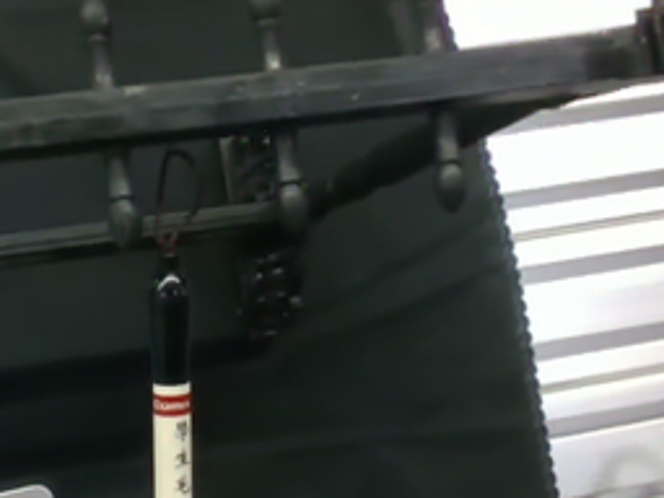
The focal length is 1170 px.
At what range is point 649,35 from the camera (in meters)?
0.248

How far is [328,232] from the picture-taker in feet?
1.961

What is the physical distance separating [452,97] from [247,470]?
36.1cm

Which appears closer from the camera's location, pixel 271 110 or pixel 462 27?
pixel 271 110

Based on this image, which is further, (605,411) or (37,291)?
(605,411)

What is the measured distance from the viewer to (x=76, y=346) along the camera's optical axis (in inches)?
21.87

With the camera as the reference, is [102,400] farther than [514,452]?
No

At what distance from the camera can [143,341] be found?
0.564 meters

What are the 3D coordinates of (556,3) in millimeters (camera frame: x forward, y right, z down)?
(645, 118, -130)

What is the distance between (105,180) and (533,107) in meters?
0.332

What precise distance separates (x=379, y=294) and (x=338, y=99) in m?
0.367

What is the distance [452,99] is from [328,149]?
0.356 metres

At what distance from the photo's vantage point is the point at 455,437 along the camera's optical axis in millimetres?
604

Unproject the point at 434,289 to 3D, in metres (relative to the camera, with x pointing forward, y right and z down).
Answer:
(0.610, 0.052, 0.021)

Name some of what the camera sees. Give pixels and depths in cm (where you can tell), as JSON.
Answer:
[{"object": "pen rack", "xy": [6, 128], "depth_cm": 22.1}, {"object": "brush", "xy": [175, 442]}]

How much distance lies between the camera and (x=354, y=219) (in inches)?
23.71

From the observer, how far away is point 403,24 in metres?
0.618

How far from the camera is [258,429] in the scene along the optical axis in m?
0.576
